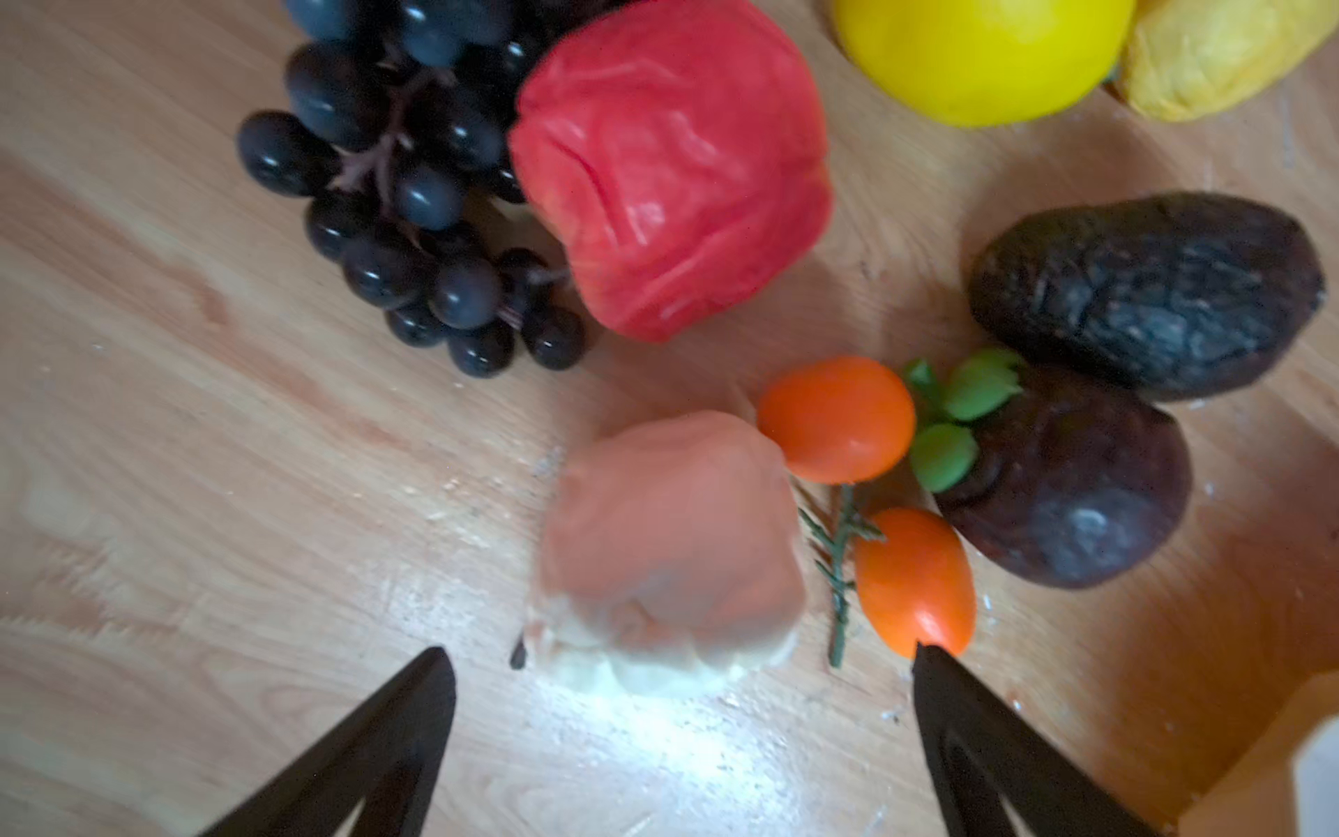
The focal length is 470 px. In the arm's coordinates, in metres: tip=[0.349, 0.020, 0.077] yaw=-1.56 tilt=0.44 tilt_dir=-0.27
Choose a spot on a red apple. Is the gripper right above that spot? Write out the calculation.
Red apple: pixel (674, 166)
Spot straight below the gripper: (650, 553)
Error right in the picture ~ 0.000 m
Error up in the picture ~ 0.094 m
Picture right, in the arm's axes = (cos(yaw), sin(yaw)) = (cos(-1.56), sin(-1.56)) = (0.011, -1.000)
Picture up, in the arm's axes = (-sin(yaw), cos(yaw)) = (1.000, 0.011)
Move = error right * picture right + error up * picture up = 0.000 * (0.011, -1.000) + 0.094 * (1.000, 0.011) = (0.094, 0.001) m
Target = tip + move = (0.349, 0.020) + (0.094, 0.001) = (0.443, 0.021) m
Length of the move = sqrt(0.094**2 + 0.001**2) = 0.094 m
Lined up (within 0.02 m)? 0.094 >= 0.02, so no
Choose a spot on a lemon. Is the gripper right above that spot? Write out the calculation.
Lemon: pixel (978, 51)
Spot straight below the gripper: (650, 553)
Error right in the picture ~ 0.081 m
Error up in the picture ~ 0.133 m
Picture right, in the arm's axes = (cos(yaw), sin(yaw)) = (cos(-1.56), sin(-1.56)) = (0.011, -1.000)
Picture up, in the arm's axes = (-sin(yaw), cos(yaw)) = (1.000, 0.011)
Move = error right * picture right + error up * picture up = 0.081 * (0.011, -1.000) + 0.133 * (1.000, 0.011) = (0.134, -0.080) m
Target = tip + move = (0.349, 0.020) + (0.134, -0.080) = (0.483, -0.060) m
Length of the move = sqrt(0.134**2 + (-0.080)**2) = 0.156 m
Lined up (within 0.02 m)? 0.156 >= 0.02, so no
